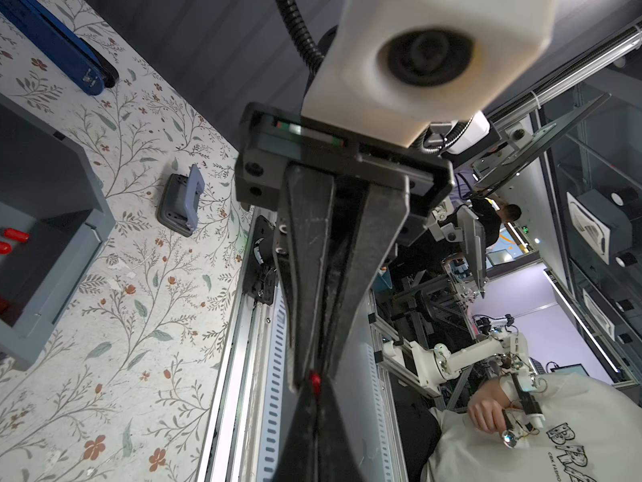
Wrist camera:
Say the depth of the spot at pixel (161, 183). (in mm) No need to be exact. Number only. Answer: 448
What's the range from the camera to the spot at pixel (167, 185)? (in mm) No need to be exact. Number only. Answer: 448
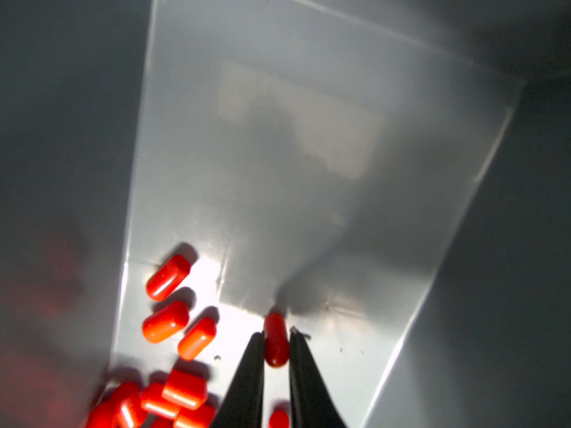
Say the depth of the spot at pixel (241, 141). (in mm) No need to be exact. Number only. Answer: 88
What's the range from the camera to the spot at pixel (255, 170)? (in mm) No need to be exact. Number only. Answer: 91
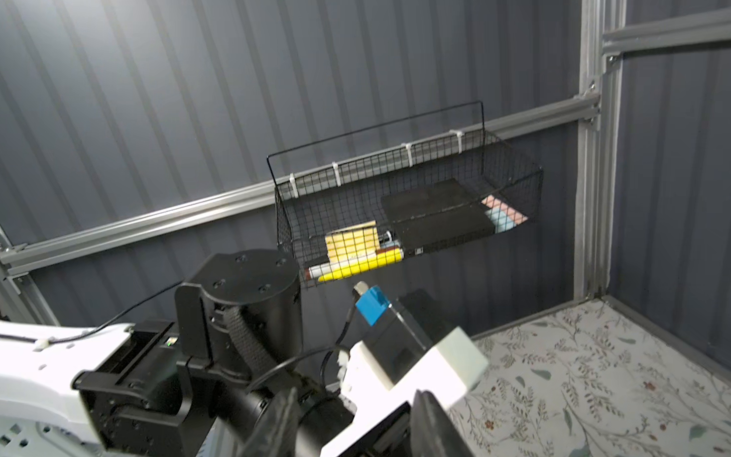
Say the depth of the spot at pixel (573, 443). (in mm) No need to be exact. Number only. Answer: 483
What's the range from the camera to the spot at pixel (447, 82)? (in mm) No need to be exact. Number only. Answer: 548
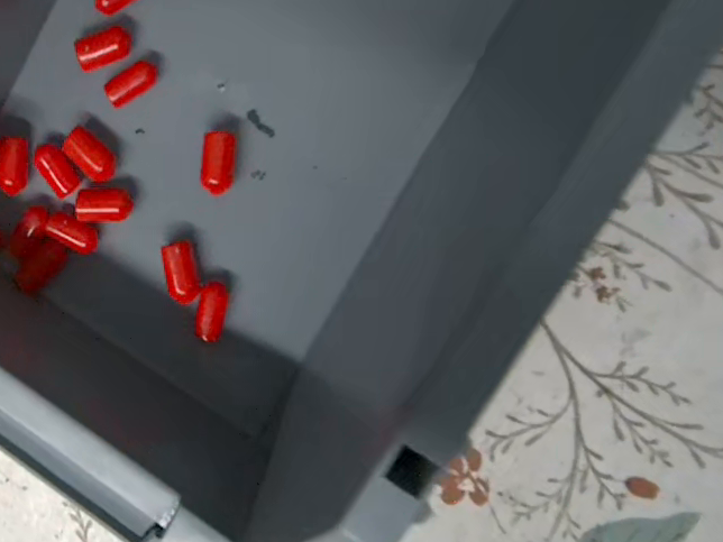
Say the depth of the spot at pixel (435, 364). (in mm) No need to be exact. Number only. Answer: 153
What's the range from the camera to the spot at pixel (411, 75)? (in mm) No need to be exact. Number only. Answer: 255
